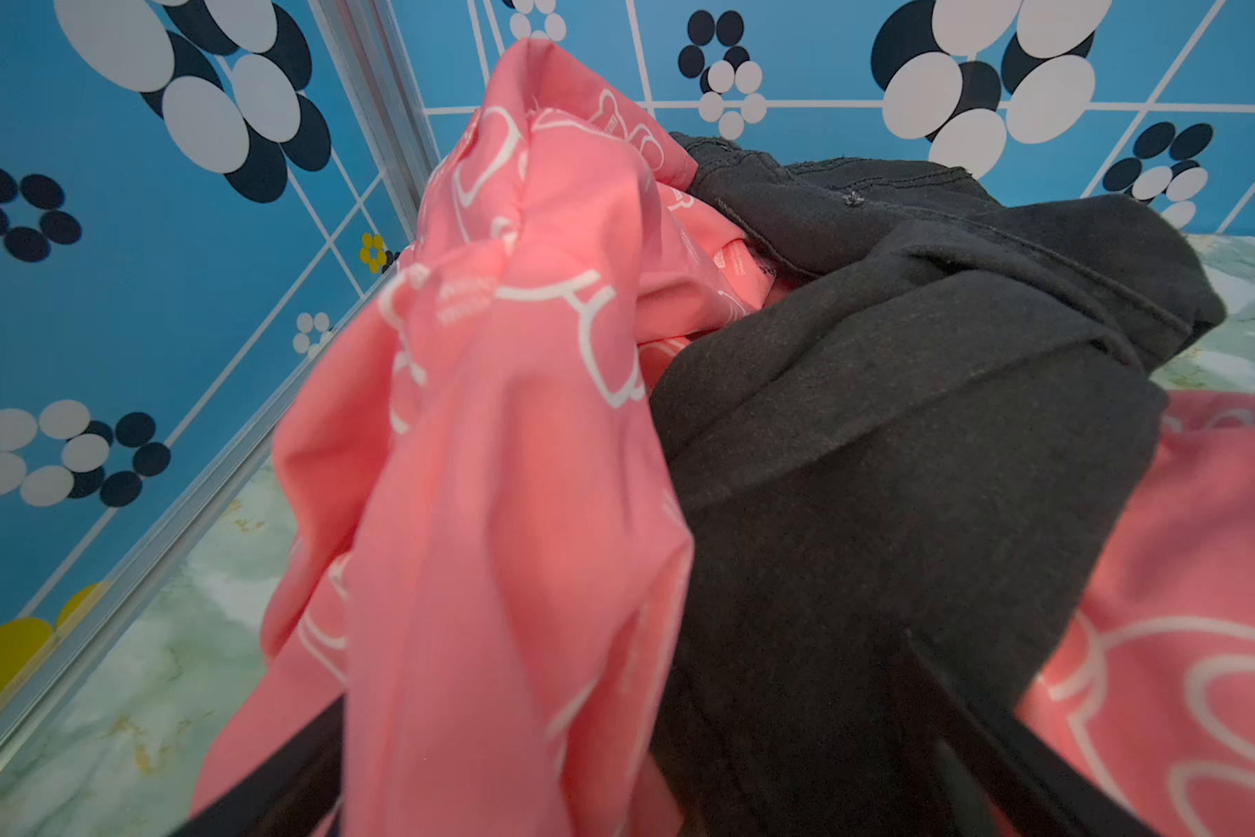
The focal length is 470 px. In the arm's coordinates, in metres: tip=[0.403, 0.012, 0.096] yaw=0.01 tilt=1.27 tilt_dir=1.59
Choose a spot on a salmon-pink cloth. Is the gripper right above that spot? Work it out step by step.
Salmon-pink cloth: pixel (1164, 699)
Where the gripper would land: (658, 713)
Gap right in the image ≈ 0.086 m
Gap up in the image ≈ -0.011 m, after correcting for the viewing angle (in raw pixels, the point is above the landing spot)
Image right, in the arm's axes = (cos(yaw), sin(yaw)) = (cos(0.01), sin(0.01)) = (1.000, 0.010)
Image up, in the arm's axes = (-sin(yaw), cos(yaw)) = (-0.010, 1.000)
Move = gap right × image right + gap up × image up = 0.086 × (1.000, 0.010) + (-0.011) × (-0.010, 1.000) = (0.086, -0.010) m
Target = tip + move = (0.403, 0.012) + (0.086, -0.010) = (0.489, 0.002) m
Length of the move = √(0.086² + (-0.010)²) = 0.087 m
Lined up (within 0.02 m)? 0.087 ≥ 0.02, so no
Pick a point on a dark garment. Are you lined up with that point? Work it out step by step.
Dark garment: pixel (908, 431)
Where the gripper would land: (658, 713)
Gap right in the image ≈ 0.058 m
Gap up in the image ≈ 0.037 m
Image right, in the arm's axes = (cos(yaw), sin(yaw)) = (cos(0.01), sin(0.01)) = (1.000, 0.010)
Image up, in the arm's axes = (-sin(yaw), cos(yaw)) = (-0.010, 1.000)
Move = gap right × image right + gap up × image up = 0.058 × (1.000, 0.010) + 0.037 × (-0.010, 1.000) = (0.058, 0.038) m
Target = tip + move = (0.403, 0.012) + (0.058, 0.038) = (0.461, 0.050) m
Length of the move = √(0.058² + 0.038²) = 0.069 m
Lined up (within 0.02 m)? 0.069 ≥ 0.02, so no
